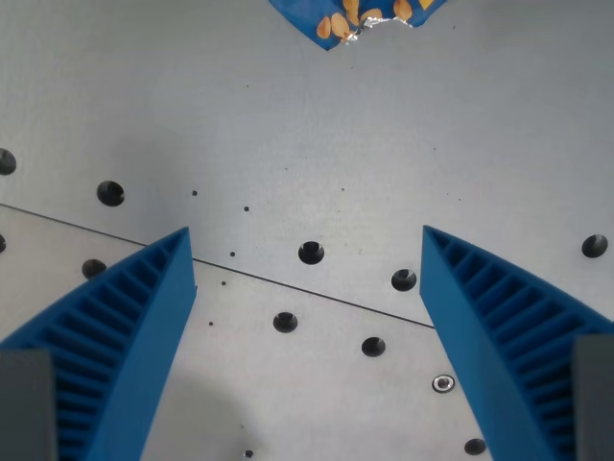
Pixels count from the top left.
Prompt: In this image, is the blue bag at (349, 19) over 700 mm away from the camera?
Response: no

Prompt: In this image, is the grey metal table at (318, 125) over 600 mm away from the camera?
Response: no

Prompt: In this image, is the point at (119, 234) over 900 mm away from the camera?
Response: no

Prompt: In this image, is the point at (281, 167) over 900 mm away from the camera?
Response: no

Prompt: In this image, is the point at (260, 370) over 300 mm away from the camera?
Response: yes

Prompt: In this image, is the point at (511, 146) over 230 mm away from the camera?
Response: yes

